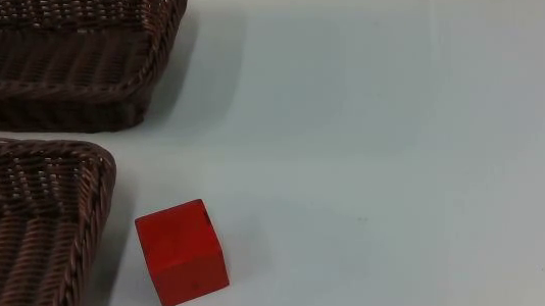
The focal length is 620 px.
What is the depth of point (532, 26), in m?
0.636
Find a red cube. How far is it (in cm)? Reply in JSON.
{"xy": [182, 253], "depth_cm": 41.1}
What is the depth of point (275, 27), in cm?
65.4
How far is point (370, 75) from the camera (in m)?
0.596
